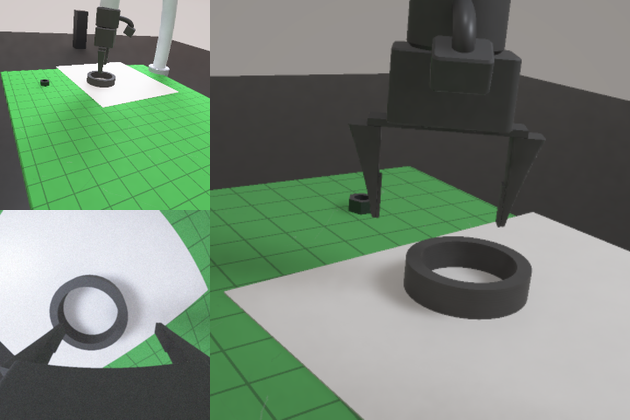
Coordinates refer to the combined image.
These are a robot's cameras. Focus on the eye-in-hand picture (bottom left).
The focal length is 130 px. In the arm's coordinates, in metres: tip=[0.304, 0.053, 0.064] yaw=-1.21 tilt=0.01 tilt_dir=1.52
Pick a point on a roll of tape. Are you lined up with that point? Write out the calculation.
Roll of tape: pixel (79, 336)
Spot straight below the gripper: (110, 307)
Error right in the image ≈ -0.043 m
Error up in the image ≈ -0.038 m
Image right, in the arm's axes = (cos(yaw), sin(yaw)) = (cos(-1.21), sin(-1.21)) = (0.353, -0.936)
Image up, in the arm's axes = (-sin(yaw), cos(yaw)) = (0.936, 0.353)
Move = error right × image right + error up × image up = -0.043 × (0.353, -0.936) + (-0.038) × (0.936, 0.353) = (-0.051, 0.027) m
New position = tip + move = (0.304, 0.053) + (-0.051, 0.027) = (0.253, 0.080) m
Distance to move = √((-0.051)² + 0.027²) = 0.058 m
Lined up (within 0.02 m)? 0.058 ≥ 0.02, so no
